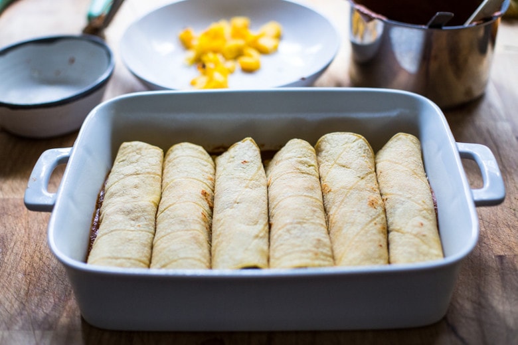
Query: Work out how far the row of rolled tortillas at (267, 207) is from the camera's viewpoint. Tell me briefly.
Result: Looks like 63.6 centimeters.
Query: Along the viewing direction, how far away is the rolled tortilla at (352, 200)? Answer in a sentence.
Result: I'd estimate 62.4 centimeters.
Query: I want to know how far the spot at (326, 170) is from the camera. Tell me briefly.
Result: Approximately 66.6 centimeters.
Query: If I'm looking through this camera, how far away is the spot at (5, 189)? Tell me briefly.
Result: Estimated at 72.9 centimeters.
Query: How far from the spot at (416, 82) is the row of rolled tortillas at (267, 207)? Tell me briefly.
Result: roughly 23.9 centimeters
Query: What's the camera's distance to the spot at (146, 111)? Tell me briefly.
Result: Roughly 69.5 centimeters.
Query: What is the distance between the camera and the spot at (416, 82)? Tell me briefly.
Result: Looks like 78.0 centimeters.
